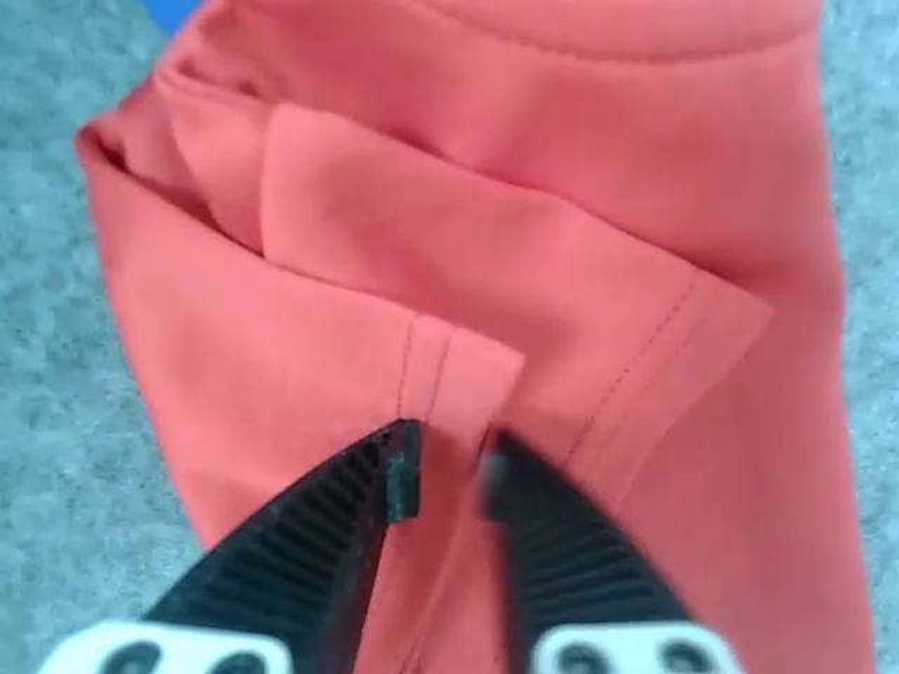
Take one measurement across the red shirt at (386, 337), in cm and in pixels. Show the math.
Real size ≈ 15.1 cm
Endpoints: (124, 337), (839, 337)
Size in pixels = 839 - 124 = 715 px
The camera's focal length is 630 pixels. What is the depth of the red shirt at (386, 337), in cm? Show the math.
Distance = focal length × real size / size in pixels = 630 × 15.1 / 715 = 13.3 cm
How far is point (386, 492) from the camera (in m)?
0.118
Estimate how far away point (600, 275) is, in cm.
13.1
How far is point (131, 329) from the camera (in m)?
0.125
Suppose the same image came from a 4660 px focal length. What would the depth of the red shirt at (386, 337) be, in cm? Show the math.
Distance = focal length × real size / size in pixels = 4660 × 15.1 / 715 = 98.4 cm
